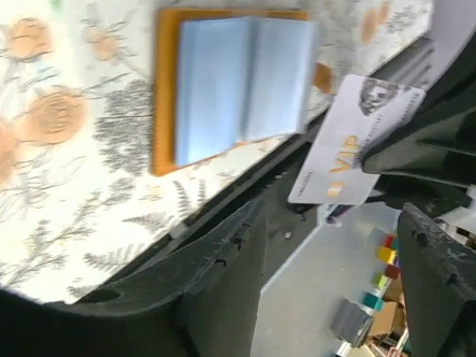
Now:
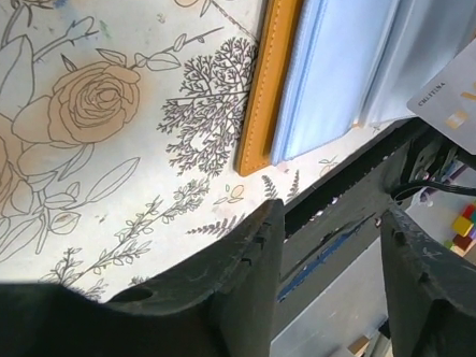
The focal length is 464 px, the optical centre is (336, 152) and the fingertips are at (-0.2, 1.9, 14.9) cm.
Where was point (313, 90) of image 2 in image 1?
[197, 114]
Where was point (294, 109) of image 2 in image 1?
[186, 127]
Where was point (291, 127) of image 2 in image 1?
[187, 144]
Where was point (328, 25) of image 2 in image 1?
[198, 71]
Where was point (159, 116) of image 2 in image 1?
[93, 129]
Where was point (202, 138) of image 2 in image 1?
[124, 147]
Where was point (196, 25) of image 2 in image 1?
[111, 71]
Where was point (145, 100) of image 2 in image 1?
[84, 118]
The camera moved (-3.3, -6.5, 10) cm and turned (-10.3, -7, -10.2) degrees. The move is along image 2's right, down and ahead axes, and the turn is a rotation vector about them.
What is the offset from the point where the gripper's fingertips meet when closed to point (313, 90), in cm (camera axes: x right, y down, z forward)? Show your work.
Same point in image 1: (197, 114)
Lens distortion: small
Corrected for the turn = (197, 114) rotated by (10.3, 7, 10.2) degrees = (269, 11)
Parallax in y = 11 - 90 = -79 px
Pixels from centre = 11 - 152 = -141 px
Depth = (focal length · move down - pixels from centre · move ahead) / parallax = (464 · (-6.5) - (-141) · 10) / (-79) = (-3016 - (-1410)) / (-79) = -1606 / (-79) = 20.3 cm
Right of the camera = (x - centre x) · depth / focal length = (313 - 336) · 20.3 / 464 = -1.0 cm
Down from the camera = (y - centre y) · depth / focal length = (90 - 152) · 20.3 / 464 = -2.7 cm
Offset = (right, down, depth) - fingertips = (-1.0, -2.7, 20.3) - (-0.2, 1.9, 14.9) = (-0.8, -4.6, 5.4) cm
Between the fingers? no
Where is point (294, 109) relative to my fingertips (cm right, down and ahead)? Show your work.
Same point in image 1: (186, 127)
Lens distortion: small
Corrected for the turn = (186, 127) rotated by (10.3, 7, 10.2) degrees = (257, 23)
Parallax in y = 23 - 109 = -86 px
Pixels from centre = 23 - 152 = -129 px
Depth = (focal length · move down - pixels from centre · move ahead) / parallax = (464 · (-6.5) - (-129) · 10) / (-86) = (-3016 - (-1290)) / (-86) = -1726 / (-86) = 20.1 cm
Right of the camera = (x - centre x) · depth / focal length = (294 - 336) · 20.1 / 464 = -1.8 cm
Down from the camera = (y - centre y) · depth / focal length = (109 - 152) · 20.1 / 464 = -1.9 cm
Offset = (right, down, depth) - fingertips = (-1.8, -1.9, 20.1) - (-0.2, 1.9, 14.9) = (-1.6, -3.8, 5.2) cm
Between the fingers? no
